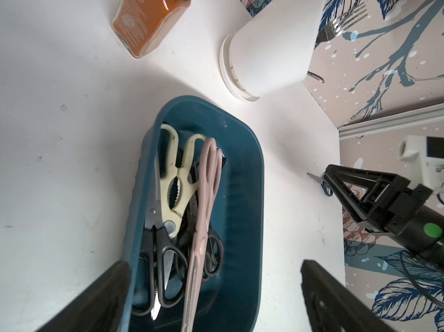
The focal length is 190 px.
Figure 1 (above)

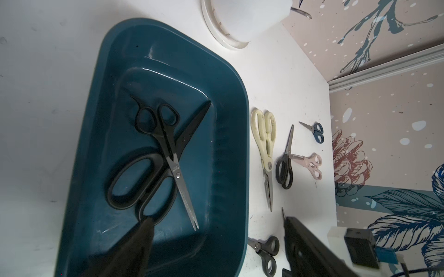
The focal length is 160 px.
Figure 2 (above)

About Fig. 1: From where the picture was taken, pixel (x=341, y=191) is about 265 millimeters away.
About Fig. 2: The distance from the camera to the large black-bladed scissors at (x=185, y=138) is 209 millimeters.
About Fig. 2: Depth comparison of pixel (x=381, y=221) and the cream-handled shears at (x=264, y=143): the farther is pixel (x=381, y=221).
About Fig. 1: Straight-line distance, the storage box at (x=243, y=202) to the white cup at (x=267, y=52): 204 millimeters.
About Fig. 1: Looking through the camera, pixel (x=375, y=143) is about 779 millimeters away.
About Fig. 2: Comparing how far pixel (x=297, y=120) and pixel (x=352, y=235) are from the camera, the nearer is pixel (x=352, y=235).
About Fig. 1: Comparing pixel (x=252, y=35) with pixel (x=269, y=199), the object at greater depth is pixel (x=269, y=199).
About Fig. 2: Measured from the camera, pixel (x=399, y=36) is 549 millimeters away.
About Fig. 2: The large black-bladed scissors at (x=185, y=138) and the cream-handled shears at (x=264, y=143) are 183 millimeters apart.
